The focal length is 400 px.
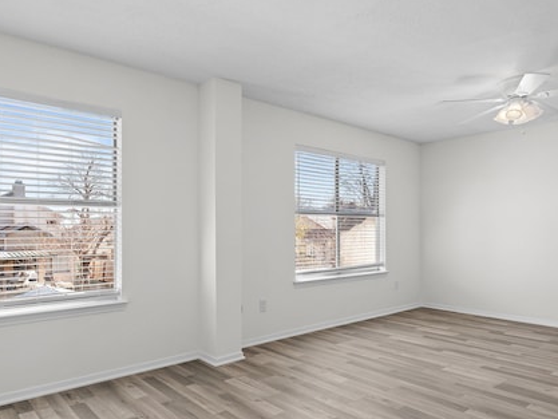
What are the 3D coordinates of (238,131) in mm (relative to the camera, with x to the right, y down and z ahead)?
(-408, -746, 3964)

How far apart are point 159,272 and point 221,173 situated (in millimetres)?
1082

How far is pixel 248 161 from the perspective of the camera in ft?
14.4

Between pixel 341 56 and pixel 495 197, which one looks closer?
pixel 341 56

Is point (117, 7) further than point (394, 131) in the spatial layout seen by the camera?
No

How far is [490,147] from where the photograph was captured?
629cm

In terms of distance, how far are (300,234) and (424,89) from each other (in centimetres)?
204

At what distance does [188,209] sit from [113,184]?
0.74 meters

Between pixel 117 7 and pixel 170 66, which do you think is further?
pixel 170 66

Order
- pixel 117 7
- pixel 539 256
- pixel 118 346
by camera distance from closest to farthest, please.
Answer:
pixel 117 7 → pixel 118 346 → pixel 539 256

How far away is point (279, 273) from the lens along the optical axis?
464 centimetres

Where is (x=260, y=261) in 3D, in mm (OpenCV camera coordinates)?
(-225, 584, 4460)

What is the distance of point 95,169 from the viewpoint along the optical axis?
3.25m

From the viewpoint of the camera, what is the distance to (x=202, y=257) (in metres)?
3.83

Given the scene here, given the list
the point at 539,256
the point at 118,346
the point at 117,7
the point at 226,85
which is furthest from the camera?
the point at 539,256

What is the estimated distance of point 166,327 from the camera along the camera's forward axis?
141 inches

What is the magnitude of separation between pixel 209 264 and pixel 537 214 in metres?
4.60

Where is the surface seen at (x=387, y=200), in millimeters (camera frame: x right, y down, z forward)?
(1582, -123, 6341)

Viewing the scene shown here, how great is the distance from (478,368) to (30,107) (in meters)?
4.38

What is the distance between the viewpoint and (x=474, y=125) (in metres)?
5.83

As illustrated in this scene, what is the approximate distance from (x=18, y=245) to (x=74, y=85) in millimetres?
1333

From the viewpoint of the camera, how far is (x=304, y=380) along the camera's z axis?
10.9ft

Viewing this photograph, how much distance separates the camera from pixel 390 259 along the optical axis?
6310 millimetres
